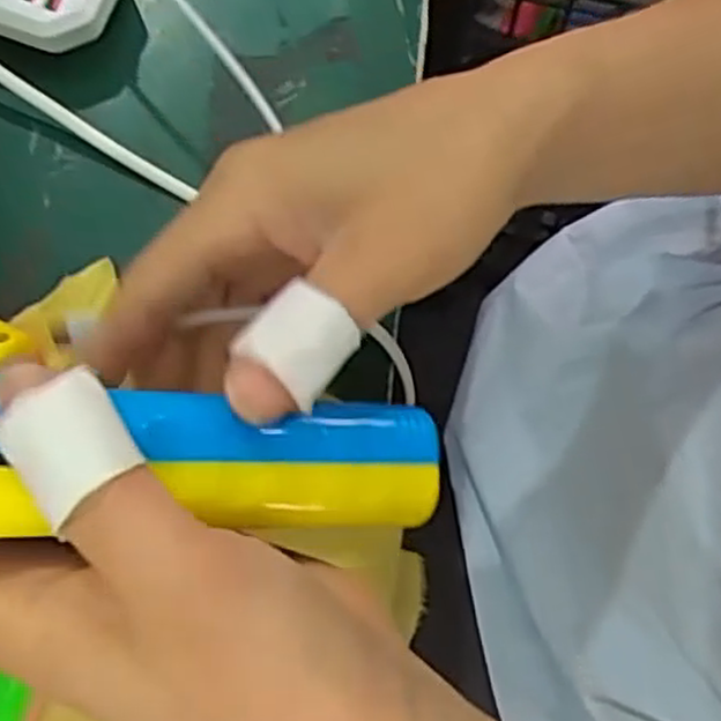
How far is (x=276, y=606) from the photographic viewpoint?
17.1cm

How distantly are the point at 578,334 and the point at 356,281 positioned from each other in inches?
8.67

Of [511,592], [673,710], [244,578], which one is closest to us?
[244,578]

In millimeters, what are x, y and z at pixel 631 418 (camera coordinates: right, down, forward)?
(121, 26, 386)

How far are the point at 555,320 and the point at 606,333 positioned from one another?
0.024m

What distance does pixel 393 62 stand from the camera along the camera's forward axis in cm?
34.6

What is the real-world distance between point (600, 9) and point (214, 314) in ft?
1.066

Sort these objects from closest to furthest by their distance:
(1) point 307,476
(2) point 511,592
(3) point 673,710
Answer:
1. (1) point 307,476
2. (3) point 673,710
3. (2) point 511,592

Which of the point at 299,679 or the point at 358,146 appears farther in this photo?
the point at 358,146

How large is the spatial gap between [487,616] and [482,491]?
0.056 metres

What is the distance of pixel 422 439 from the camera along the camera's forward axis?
231 mm

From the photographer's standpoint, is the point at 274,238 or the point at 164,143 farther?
the point at 164,143

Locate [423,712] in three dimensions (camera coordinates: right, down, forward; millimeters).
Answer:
(14, 80, 200)

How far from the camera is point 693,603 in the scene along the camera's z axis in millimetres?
344

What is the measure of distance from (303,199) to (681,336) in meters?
0.242

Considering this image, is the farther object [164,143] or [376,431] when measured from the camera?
[164,143]

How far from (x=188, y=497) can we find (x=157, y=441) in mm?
15

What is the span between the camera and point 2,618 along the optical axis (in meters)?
0.180

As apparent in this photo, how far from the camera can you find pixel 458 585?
0.415 metres

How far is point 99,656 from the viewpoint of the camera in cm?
17.4

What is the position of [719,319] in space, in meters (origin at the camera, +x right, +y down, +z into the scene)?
(0.157, -0.018, 0.375)

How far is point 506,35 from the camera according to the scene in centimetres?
52.3

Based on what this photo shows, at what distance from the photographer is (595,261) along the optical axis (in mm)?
428
